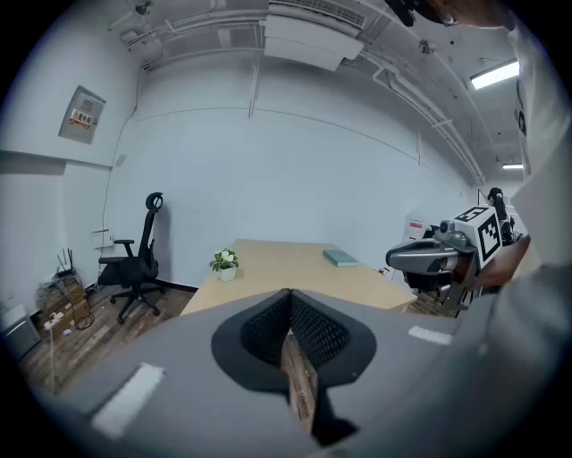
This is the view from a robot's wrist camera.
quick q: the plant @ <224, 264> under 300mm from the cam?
no
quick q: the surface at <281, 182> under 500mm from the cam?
no
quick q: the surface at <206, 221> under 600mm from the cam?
no
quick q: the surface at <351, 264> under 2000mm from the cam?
yes
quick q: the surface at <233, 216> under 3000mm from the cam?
yes
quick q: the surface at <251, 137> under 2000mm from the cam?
yes
